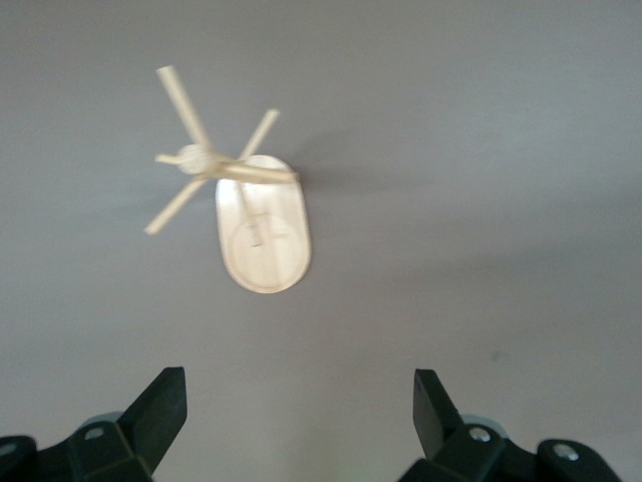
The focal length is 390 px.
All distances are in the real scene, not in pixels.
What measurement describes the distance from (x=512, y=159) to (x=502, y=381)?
374 millimetres

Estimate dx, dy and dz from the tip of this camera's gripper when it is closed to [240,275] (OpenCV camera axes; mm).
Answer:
(-124, -14, 461)

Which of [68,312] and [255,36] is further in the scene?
[68,312]

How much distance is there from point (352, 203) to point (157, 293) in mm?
352

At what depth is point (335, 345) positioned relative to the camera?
0.654 meters

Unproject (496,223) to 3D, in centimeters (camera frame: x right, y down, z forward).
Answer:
(28.0, -3.6, 63.1)

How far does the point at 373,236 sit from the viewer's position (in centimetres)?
63.1

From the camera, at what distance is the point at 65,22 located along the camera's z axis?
1.924 feet

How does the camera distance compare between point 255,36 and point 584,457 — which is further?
point 255,36

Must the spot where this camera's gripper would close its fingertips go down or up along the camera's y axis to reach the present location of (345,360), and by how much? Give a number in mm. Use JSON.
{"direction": "down", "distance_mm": 133}

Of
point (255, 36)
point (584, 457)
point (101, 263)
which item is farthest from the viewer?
point (101, 263)

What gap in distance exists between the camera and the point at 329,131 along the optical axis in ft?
2.004

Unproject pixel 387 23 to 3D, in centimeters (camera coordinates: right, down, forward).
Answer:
(9.8, -34.0, 59.3)

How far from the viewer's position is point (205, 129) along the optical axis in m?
0.608

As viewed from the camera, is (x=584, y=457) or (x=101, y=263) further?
(x=101, y=263)

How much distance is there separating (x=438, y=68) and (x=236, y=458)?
734 mm

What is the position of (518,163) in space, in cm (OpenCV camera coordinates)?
(31.1, -13.2, 62.0)

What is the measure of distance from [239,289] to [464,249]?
0.376 m

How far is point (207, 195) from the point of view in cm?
62.1

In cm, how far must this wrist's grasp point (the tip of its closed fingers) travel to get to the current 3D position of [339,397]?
54.0

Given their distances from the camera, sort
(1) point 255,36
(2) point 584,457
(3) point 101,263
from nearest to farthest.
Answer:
(2) point 584,457, (1) point 255,36, (3) point 101,263

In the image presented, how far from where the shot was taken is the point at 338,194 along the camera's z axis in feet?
2.043

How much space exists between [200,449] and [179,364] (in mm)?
160

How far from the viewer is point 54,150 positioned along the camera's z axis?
2.000 ft

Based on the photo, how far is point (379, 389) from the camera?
2.178 feet

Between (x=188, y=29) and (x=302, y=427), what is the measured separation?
673mm

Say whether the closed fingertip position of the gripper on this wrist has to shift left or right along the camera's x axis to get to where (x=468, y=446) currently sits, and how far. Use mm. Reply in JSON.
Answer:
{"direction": "right", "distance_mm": 48}
